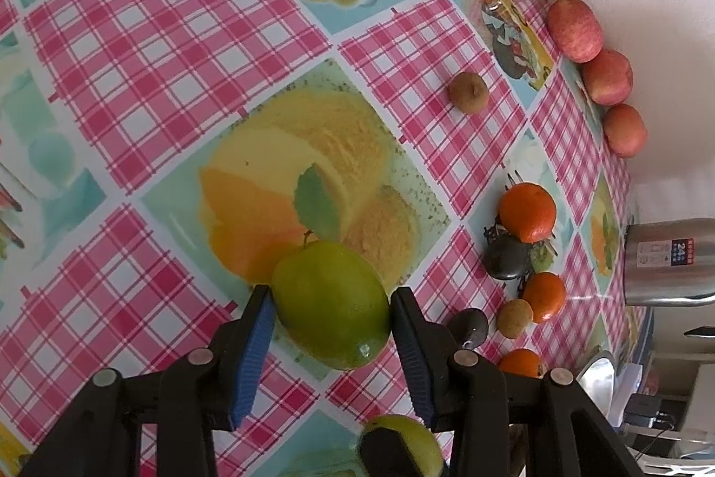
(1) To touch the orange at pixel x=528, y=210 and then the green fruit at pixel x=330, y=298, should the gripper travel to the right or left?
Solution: Left
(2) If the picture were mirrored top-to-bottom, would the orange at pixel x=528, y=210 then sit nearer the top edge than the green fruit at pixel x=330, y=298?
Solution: No
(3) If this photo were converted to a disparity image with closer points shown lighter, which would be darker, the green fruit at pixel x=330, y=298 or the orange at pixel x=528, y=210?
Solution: The orange
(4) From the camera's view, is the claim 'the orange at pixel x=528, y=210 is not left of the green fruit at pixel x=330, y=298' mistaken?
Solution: No
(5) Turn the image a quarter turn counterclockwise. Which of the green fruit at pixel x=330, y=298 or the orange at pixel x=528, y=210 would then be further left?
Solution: The orange
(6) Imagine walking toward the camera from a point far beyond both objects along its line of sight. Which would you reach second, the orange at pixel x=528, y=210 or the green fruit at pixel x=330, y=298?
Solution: The green fruit
